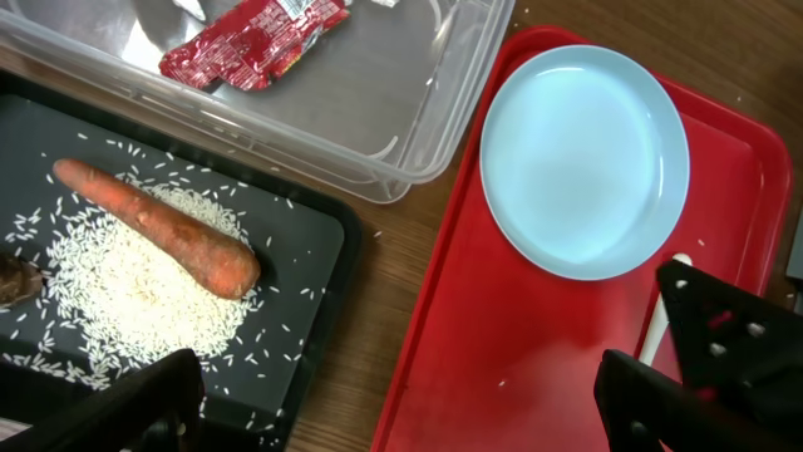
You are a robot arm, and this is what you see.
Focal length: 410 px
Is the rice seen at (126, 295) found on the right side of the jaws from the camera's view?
no

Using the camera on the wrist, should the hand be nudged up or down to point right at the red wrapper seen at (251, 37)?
up

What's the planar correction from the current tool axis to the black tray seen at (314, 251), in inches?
left: 2.5 in / down: 2.9 in

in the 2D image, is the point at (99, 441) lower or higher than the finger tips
lower

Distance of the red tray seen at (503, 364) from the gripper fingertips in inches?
about 10.0 in

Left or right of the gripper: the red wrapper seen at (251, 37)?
left

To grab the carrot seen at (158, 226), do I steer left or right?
left

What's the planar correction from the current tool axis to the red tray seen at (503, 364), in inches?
right: 3.2 in / down: 6.7 in

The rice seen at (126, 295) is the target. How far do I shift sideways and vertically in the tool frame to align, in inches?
left: 7.3 in / down: 3.5 in

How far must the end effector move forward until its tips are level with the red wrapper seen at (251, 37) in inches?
about 9.1 in

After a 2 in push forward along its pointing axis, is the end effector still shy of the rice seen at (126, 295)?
yes

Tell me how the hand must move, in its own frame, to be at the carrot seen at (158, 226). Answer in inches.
left: 5.9 in / down: 1.5 in / forward: 6.1 in

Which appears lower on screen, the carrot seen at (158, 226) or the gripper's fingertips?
the gripper's fingertips

